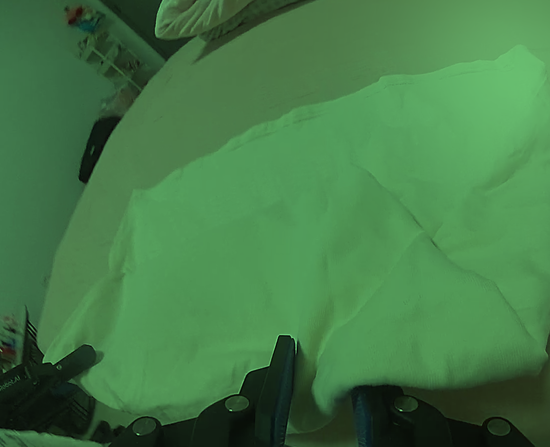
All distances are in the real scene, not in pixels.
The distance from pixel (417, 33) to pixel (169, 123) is 52 cm.
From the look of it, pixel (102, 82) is 222 cm from the camera.
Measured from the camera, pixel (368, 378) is 9 cm away.
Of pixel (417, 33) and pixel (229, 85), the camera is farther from pixel (229, 85).
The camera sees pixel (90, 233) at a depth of 66 cm.
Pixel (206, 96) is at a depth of 59 cm.
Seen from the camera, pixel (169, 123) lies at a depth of 64 cm.
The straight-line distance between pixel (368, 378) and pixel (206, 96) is 62 cm.
